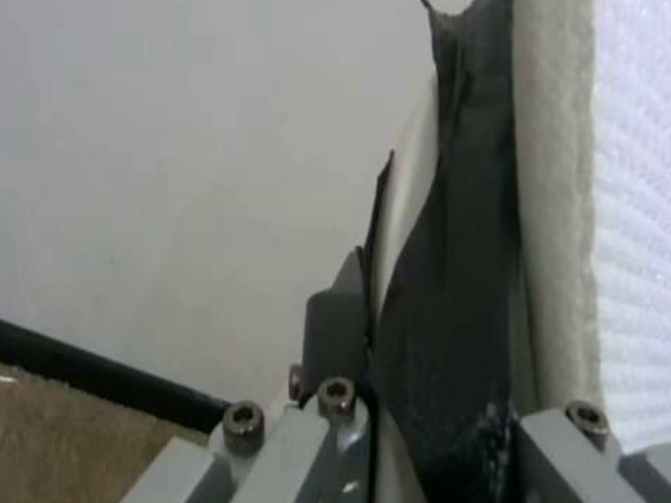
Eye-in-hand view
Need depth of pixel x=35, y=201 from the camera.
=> 19.2 in
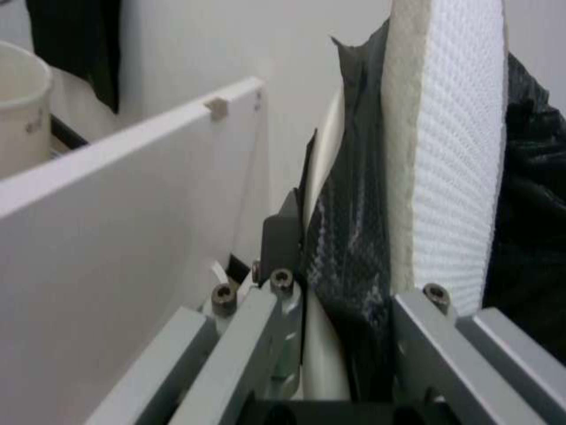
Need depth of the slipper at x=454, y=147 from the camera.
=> 4.5 in
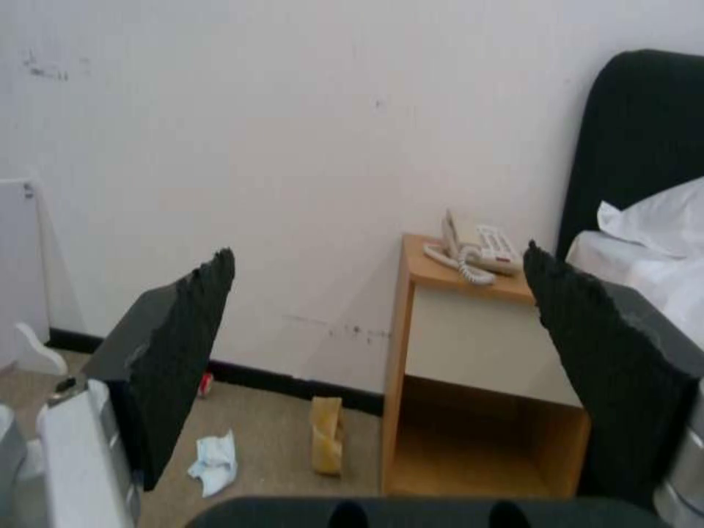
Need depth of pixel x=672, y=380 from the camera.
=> 2.9 in
